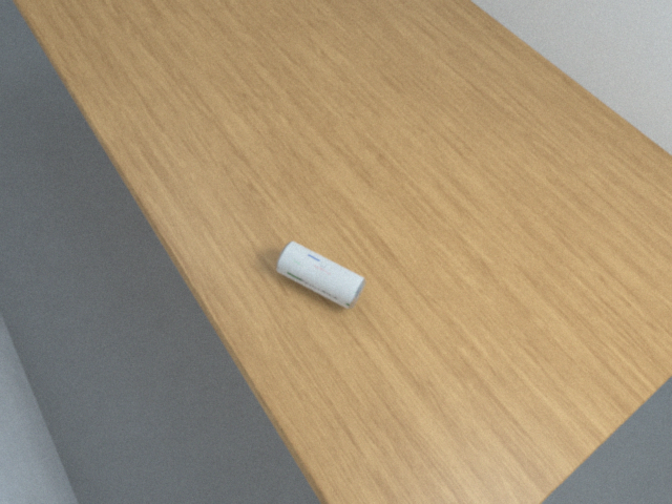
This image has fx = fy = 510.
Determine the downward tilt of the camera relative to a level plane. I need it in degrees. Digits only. 53
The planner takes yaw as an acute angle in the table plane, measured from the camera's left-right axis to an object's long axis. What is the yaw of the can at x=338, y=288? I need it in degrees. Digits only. 27
